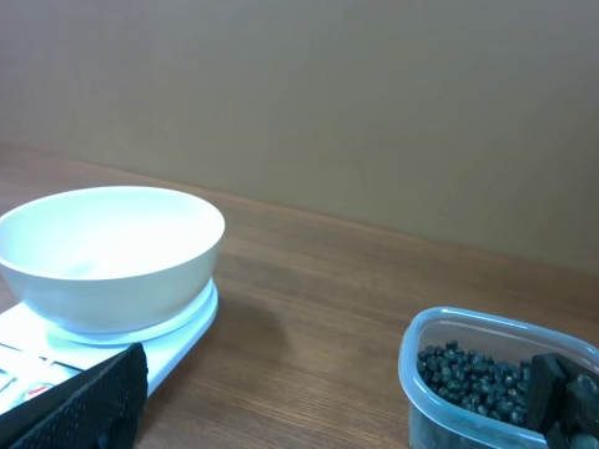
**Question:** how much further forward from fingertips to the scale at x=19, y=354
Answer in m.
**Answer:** 0.155m

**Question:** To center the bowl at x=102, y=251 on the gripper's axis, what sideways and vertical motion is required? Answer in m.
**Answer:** left 0.233m; down 0.113m

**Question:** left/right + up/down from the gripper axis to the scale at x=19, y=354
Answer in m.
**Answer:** left 0.240m; down 0.139m

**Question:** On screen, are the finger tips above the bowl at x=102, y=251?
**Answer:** no

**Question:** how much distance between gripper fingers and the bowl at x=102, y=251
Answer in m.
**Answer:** 0.371m

